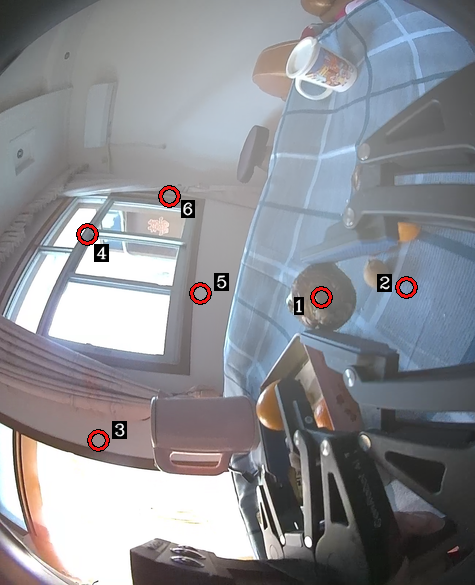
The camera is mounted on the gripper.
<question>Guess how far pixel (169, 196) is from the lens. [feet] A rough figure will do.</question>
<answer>7 ft</answer>
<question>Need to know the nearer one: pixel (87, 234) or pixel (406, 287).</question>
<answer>Pixel (406, 287)</answer>
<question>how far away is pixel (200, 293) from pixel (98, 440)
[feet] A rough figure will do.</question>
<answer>4 ft</answer>
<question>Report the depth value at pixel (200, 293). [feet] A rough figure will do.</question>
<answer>5 ft</answer>
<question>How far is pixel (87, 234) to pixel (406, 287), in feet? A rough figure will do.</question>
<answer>7 ft</answer>
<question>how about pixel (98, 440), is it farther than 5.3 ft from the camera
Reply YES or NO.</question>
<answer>NO</answer>
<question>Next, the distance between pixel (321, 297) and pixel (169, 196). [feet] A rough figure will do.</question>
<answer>8 ft</answer>
